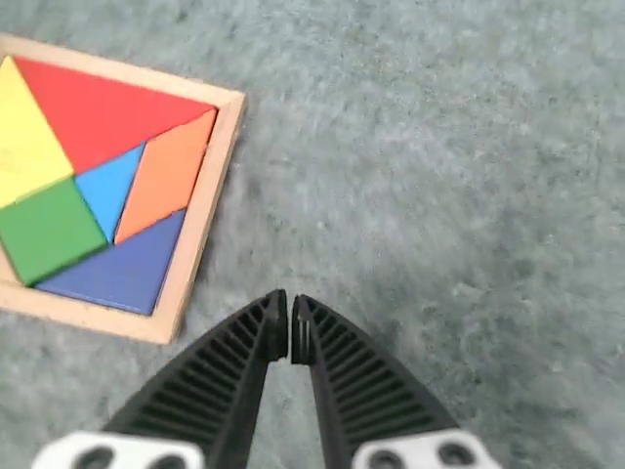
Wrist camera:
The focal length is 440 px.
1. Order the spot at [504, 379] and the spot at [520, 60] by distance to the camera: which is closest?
The spot at [504, 379].
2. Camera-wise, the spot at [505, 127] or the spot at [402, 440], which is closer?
The spot at [402, 440].
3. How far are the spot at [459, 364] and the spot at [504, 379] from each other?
Around 2.1 cm.
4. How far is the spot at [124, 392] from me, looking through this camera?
Around 18.2 cm.
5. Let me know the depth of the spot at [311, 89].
Around 22.5 cm.
